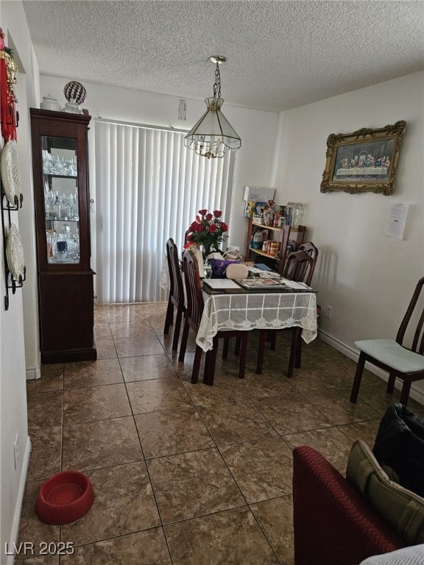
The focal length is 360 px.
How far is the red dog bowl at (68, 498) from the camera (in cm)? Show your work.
Opposite edges: (36, 498), (94, 498)
True span ≈ 27.4 cm
Apparent span = 94 - 36 = 58 px
Depth = focal length * true span / apparent span = 360 * 27.4 / 58 = 170.1 cm
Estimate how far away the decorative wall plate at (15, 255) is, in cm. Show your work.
Opposite edges: (11, 224), (18, 280)
True span ≈ 22.0 cm
Apparent span = sqrt((18 - 11)^2 + (280 - 224)^2) = 56 px
Depth = focal length * true span / apparent span = 360 * 22.0 / 56 = 141.4 cm
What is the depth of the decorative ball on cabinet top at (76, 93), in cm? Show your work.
Opposite edges: (75, 80), (75, 103)
True span ≈ 18.4 cm
Apparent span = 103 - 80 = 23 px
Depth = focal length * true span / apparent span = 360 * 18.4 / 23 = 288.0 cm
